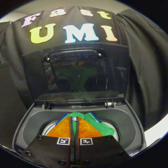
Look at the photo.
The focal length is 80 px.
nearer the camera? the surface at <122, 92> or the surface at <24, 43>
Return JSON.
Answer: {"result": "surface at <122, 92>"}
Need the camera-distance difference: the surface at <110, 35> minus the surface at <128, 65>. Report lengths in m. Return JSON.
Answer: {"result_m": 0.468}
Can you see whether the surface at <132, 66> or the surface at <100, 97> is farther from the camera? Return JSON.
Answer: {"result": "surface at <132, 66>"}
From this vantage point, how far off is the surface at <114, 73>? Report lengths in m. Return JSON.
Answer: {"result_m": 0.216}
